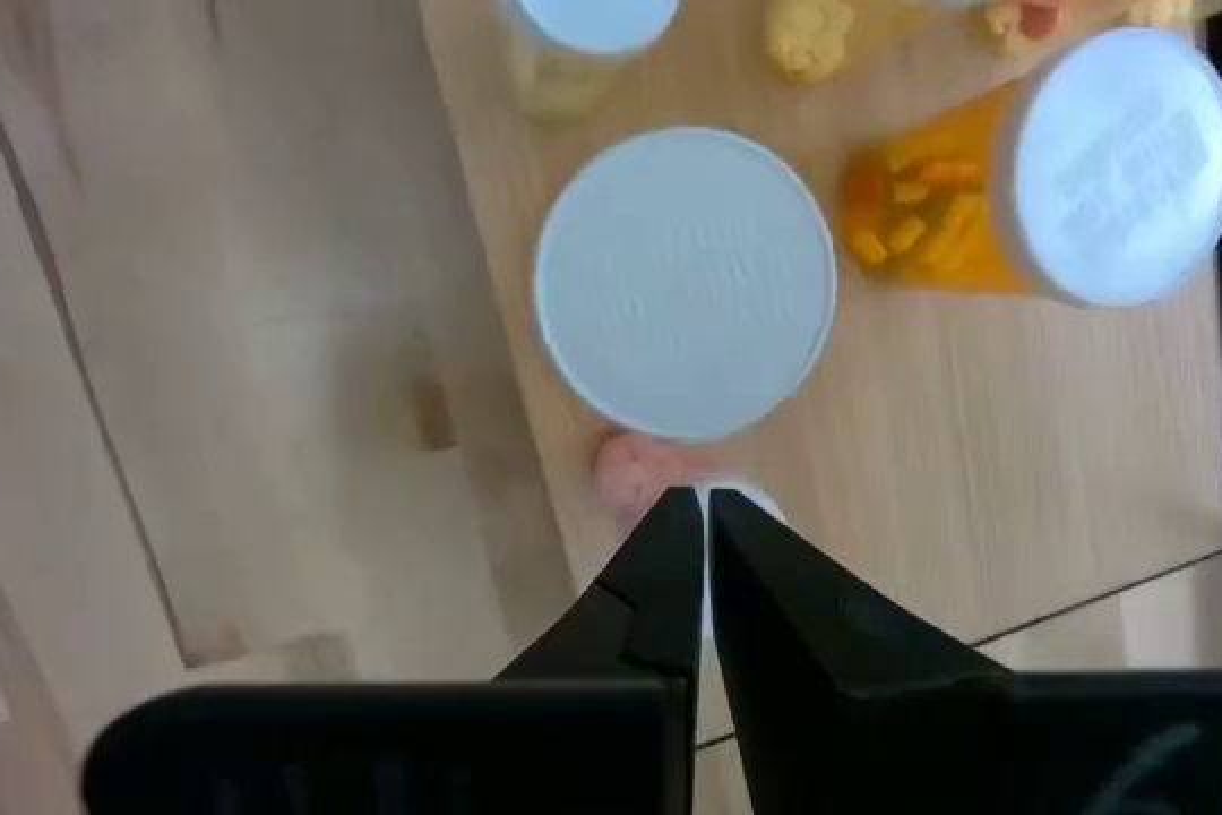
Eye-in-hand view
Operator: Suppose the large white cap at [1116, 155] stays put and the wide white cap at [684, 286] gets nudged away from it. Seen from the camera, does the wide white cap at [684, 286] slide left or right?
A: left
B: right
Robot: A: left
Operator: A person faces the camera. To push the wide white cap at [684, 286] toward the large white cap at [1116, 155], which way should they slide it, their left or right?
A: left
B: right
Robot: A: left
Operator: Cropping away the upper part of the picture bit by bit, which of the wide white cap at [684, 286] or the large white cap at [1116, 155] is the last to remain?
A: the large white cap
B: the wide white cap
Robot: B: the wide white cap
Operator: Would panning the wrist camera slightly right bring the larger orange pill bottle at [1055, 193] nearer the image centre?
A: yes
B: no
Robot: A: yes
